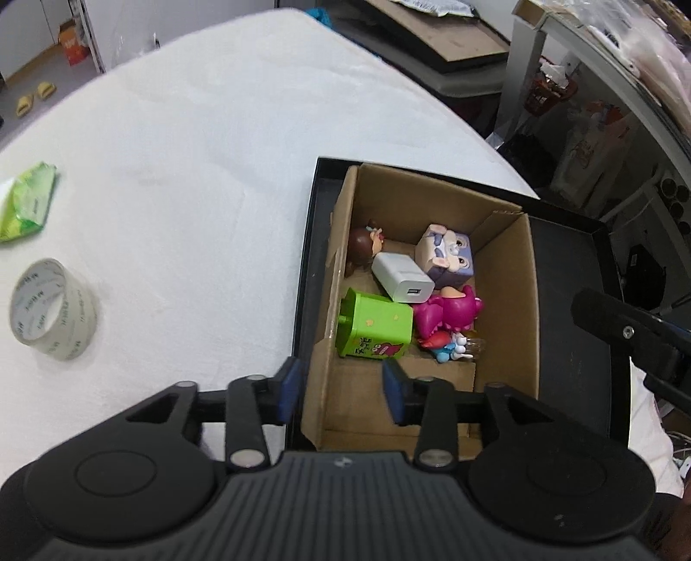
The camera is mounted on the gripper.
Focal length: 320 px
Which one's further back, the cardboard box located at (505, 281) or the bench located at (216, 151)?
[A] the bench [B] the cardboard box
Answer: A
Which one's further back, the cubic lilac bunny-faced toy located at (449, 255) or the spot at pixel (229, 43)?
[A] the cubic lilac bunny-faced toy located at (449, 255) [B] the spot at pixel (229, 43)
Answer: B
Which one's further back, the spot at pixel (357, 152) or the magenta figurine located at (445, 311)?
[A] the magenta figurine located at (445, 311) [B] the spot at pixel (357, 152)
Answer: B
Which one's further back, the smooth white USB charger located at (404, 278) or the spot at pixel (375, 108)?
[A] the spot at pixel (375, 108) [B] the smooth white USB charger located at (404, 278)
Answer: A
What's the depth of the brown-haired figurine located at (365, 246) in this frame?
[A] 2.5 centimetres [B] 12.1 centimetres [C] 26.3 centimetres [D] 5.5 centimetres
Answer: C
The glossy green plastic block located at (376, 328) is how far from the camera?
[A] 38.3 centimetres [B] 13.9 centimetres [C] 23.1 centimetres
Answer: C
